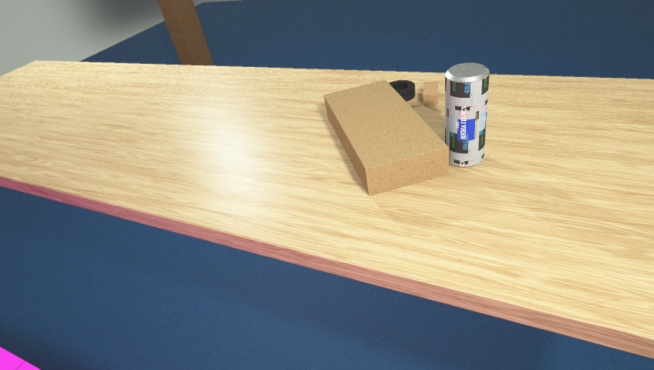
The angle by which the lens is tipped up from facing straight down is 54 deg.
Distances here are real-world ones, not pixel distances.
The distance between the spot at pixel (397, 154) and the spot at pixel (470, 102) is 0.11m.
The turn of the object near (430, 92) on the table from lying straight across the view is 78 deg.
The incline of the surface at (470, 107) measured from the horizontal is 90 deg.
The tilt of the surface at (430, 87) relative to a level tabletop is 0 deg.
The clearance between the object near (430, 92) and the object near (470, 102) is 0.14m.
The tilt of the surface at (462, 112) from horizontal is 90 deg.
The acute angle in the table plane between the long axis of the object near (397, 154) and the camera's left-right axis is 77 deg.
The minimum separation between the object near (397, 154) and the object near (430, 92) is 0.05m.
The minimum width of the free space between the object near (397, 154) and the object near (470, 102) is 0.01m.
